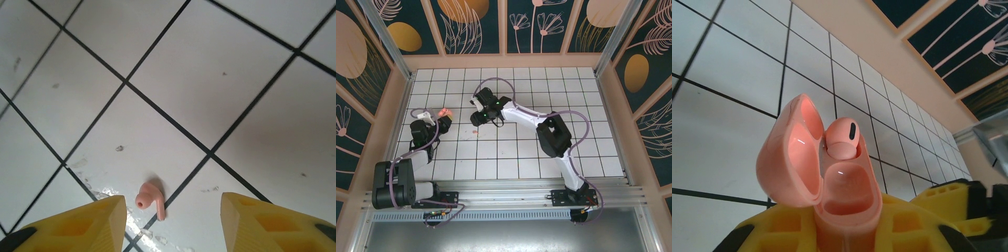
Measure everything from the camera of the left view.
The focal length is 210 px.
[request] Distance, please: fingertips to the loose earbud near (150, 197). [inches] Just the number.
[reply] 2.9
